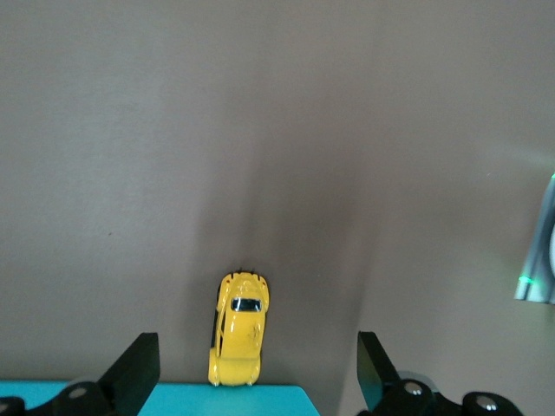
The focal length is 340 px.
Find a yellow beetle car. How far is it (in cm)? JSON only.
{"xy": [244, 294], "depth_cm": 29.2}
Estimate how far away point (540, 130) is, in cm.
37.9
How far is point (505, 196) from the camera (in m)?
0.378
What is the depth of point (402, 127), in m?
0.337
